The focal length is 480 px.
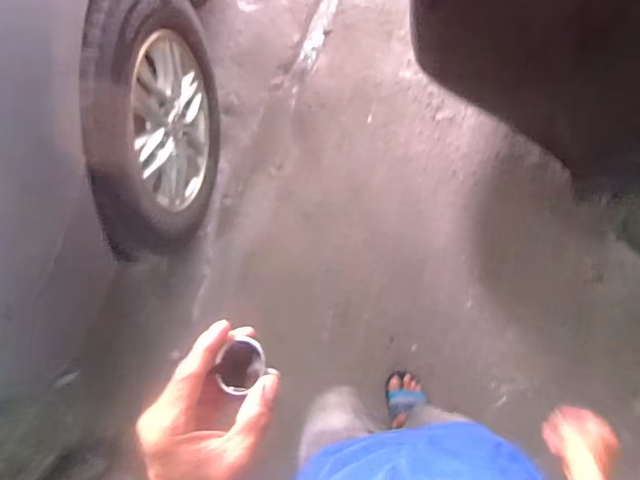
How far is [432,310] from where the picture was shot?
140.1 cm

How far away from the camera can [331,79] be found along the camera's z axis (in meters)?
1.653

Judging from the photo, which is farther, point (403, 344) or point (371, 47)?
point (371, 47)

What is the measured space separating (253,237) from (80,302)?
60.9cm

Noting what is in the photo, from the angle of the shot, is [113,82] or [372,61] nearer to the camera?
[113,82]

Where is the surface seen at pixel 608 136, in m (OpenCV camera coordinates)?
(0.759, -0.273, 1.197)

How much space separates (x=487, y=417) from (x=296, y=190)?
89.9cm

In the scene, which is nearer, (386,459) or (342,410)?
(386,459)

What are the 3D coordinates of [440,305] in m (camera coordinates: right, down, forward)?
(0.361, 0.197, 1.399)

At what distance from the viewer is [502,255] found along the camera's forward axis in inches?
55.24

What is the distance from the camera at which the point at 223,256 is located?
1.543 meters

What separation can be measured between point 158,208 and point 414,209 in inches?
28.66

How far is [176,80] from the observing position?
1306 millimetres

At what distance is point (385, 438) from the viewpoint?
653 millimetres

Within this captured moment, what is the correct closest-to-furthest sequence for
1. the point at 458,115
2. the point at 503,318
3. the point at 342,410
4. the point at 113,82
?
the point at 342,410
the point at 113,82
the point at 503,318
the point at 458,115

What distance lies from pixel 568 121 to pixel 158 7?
3.517 ft

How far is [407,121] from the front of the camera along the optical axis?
155.7cm

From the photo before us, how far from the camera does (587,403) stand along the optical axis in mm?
1302

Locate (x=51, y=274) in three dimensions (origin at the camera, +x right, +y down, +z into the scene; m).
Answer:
(-0.455, 0.061, 0.893)

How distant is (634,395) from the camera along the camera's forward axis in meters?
1.291

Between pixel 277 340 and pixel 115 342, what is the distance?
18.85 inches

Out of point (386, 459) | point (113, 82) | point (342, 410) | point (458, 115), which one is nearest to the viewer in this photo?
point (386, 459)

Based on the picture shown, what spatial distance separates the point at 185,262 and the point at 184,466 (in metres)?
1.276
